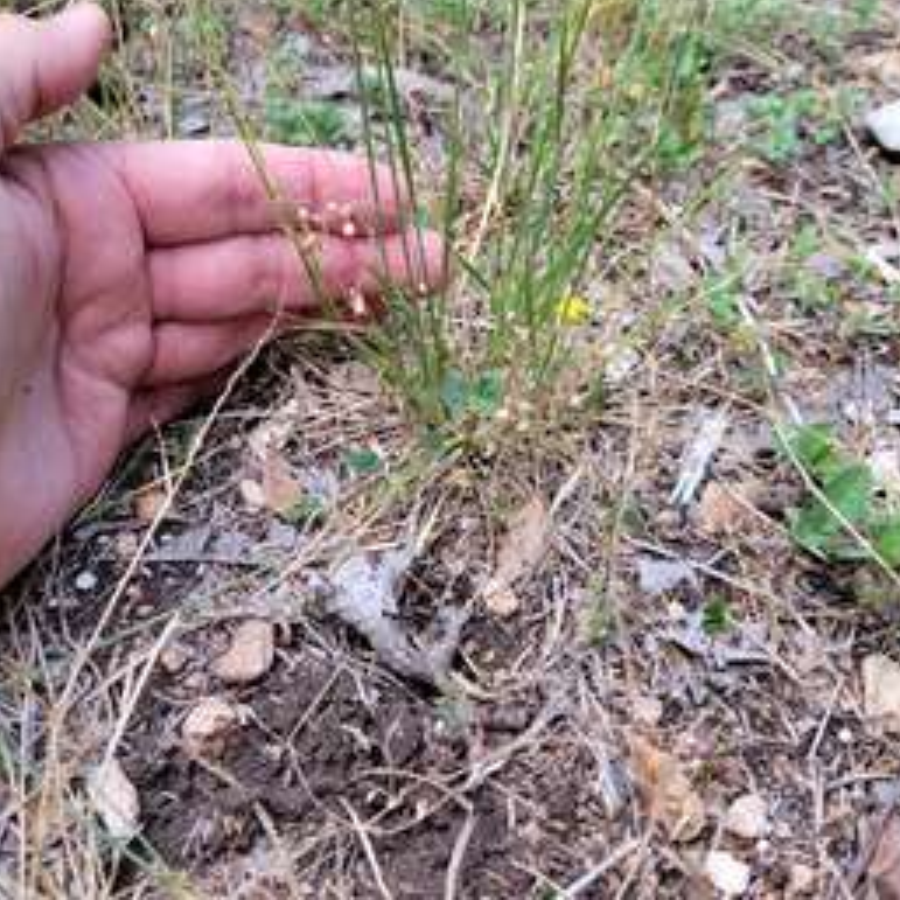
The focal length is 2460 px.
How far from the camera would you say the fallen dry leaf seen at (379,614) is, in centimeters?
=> ~69.6 cm
